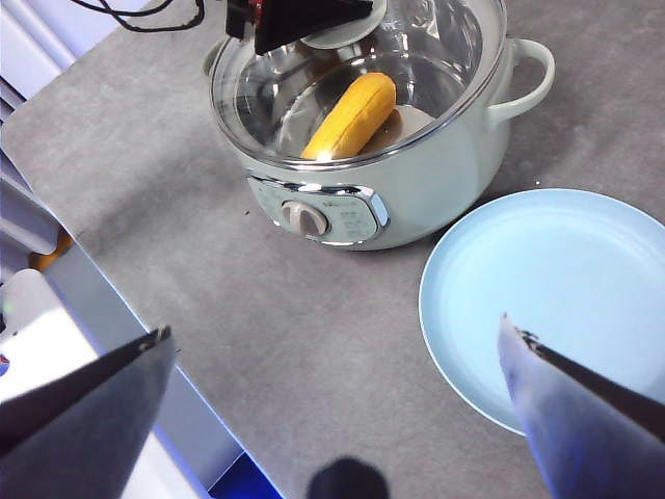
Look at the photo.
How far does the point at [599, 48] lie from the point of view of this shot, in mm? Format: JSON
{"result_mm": 485}
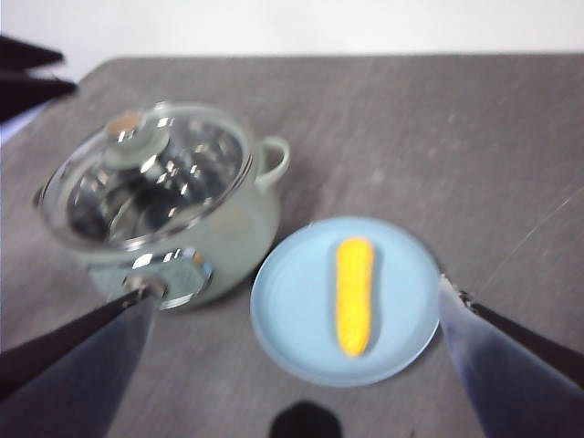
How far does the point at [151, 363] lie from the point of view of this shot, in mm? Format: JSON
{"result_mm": 439}
